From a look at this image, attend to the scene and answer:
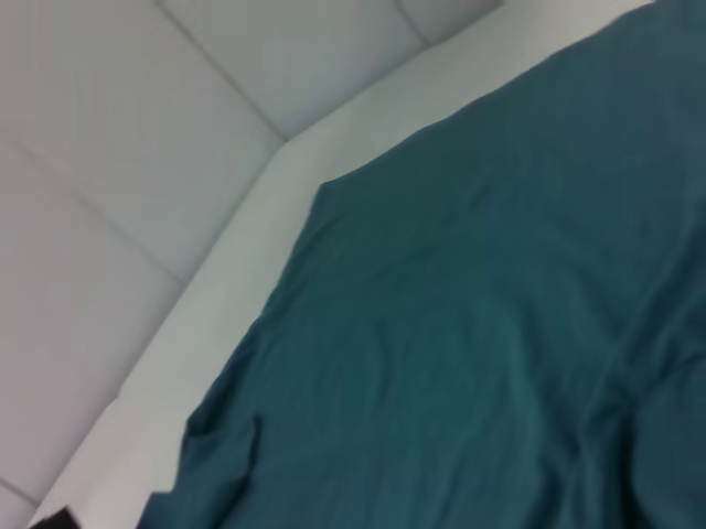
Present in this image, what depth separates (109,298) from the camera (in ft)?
3.305

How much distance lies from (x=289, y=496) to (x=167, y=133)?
801 millimetres

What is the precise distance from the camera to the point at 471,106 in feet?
2.461

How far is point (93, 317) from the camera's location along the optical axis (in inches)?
38.71

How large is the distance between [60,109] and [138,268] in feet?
0.862

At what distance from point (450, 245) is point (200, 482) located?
29.5 centimetres

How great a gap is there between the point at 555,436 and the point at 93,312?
0.806 m

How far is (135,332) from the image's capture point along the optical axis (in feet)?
3.353

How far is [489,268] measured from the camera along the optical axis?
1.645 ft

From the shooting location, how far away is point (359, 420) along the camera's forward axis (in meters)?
0.486

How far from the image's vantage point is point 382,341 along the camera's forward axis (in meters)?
0.538

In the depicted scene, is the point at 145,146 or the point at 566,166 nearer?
the point at 566,166

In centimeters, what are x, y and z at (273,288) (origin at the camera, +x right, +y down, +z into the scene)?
(-10.4, 2.6, 80.6)

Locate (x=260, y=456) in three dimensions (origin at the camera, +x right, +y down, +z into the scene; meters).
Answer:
(-0.080, 0.155, 0.548)

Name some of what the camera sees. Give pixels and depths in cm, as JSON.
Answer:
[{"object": "shirt", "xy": [463, 332], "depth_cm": 46.8}]

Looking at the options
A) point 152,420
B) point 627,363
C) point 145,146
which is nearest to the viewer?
point 627,363

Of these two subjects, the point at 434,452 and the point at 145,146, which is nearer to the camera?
the point at 434,452

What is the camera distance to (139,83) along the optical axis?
1.108 metres
